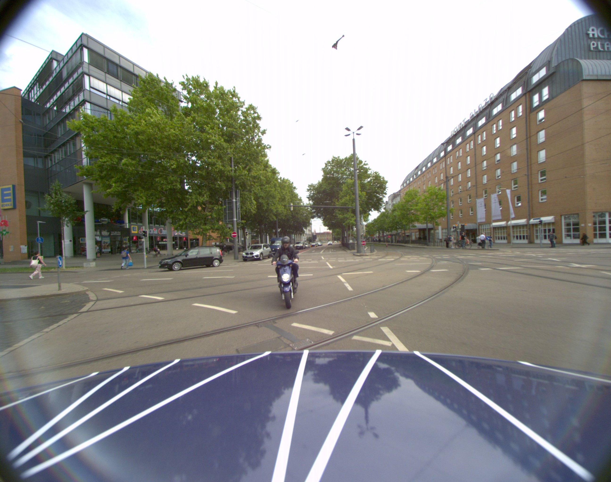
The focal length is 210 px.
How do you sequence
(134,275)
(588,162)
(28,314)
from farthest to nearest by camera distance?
(588,162), (134,275), (28,314)

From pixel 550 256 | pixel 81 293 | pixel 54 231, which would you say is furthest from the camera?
pixel 54 231

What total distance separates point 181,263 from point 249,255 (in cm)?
692

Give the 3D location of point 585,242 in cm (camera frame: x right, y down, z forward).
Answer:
(3181, -15, 2448)

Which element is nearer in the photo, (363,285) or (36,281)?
(363,285)

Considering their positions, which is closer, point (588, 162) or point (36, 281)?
point (36, 281)

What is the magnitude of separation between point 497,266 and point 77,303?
1826cm

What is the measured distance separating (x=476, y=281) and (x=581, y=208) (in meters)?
32.1

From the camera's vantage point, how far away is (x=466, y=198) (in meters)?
47.3

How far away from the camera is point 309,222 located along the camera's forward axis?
220 feet

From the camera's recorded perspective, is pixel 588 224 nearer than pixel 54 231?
Yes

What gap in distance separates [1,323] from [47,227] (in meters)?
41.0

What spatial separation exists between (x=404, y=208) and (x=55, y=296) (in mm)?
51027

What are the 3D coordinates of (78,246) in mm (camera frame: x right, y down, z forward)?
(-34985, 397, 32889)

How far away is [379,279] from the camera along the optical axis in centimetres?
890

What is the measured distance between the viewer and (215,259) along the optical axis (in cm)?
1608

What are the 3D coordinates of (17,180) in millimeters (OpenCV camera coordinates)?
(-37814, -8226, 28084)

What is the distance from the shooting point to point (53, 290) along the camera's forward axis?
27.8 feet

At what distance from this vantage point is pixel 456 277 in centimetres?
901

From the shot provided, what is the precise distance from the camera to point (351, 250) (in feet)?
94.8

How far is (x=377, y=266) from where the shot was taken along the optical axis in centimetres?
1342

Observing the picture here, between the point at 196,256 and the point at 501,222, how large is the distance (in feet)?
156

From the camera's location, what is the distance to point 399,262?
49.1 ft
